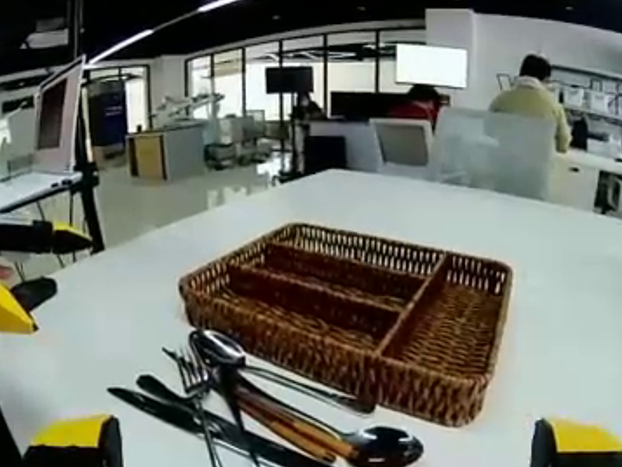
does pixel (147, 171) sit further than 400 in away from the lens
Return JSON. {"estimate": false}
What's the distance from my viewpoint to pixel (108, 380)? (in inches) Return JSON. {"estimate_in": 12.6}
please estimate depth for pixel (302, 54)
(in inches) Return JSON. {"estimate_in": 211.2}
